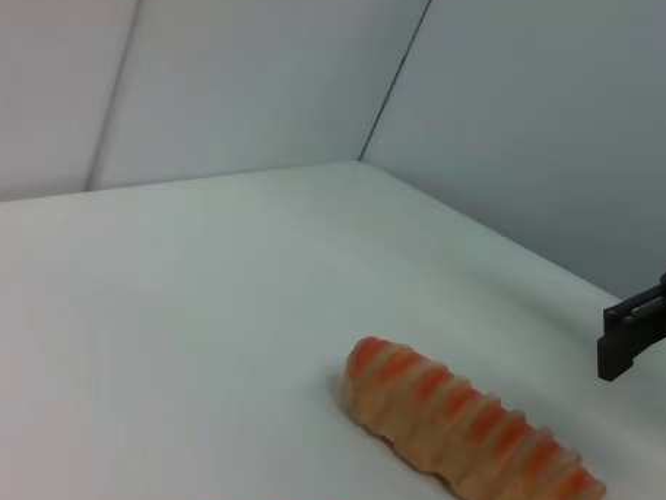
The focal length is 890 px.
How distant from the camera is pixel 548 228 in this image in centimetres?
91.9

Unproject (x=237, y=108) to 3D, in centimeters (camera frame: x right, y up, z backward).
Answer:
(-7.5, 11.1, -70.6)

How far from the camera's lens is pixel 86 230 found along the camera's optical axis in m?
0.55

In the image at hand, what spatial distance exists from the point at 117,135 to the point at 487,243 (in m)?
0.40

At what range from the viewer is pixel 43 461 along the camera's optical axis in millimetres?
349

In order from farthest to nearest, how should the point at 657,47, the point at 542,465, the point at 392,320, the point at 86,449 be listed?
1. the point at 657,47
2. the point at 392,320
3. the point at 542,465
4. the point at 86,449

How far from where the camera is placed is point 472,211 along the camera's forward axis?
94.4 centimetres

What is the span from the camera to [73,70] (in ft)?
1.75

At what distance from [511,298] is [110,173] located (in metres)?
0.34

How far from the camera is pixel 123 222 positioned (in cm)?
57.9

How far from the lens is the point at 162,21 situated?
0.58 metres

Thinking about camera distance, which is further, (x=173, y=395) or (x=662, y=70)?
(x=662, y=70)

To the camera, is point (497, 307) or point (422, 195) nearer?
point (497, 307)

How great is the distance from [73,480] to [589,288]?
62.1cm

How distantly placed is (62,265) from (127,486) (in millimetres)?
181

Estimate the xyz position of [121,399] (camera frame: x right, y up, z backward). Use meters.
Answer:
(-0.096, -0.068, -0.405)

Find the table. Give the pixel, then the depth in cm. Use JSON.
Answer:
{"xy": [218, 328], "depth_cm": 50.0}

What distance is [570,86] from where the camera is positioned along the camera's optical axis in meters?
0.88
